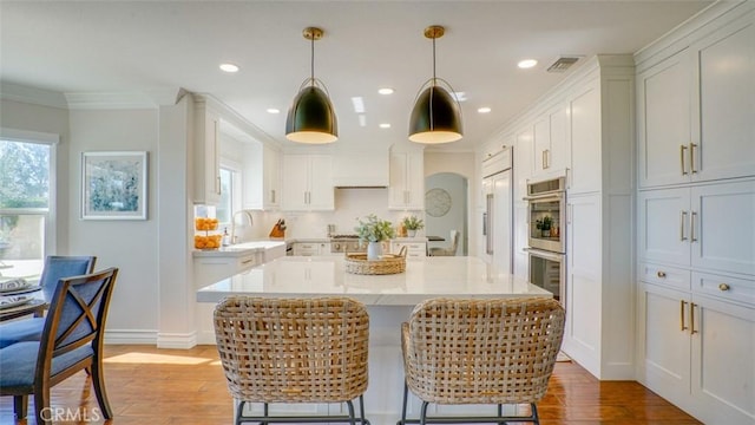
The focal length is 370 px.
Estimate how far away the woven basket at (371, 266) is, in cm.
216.2
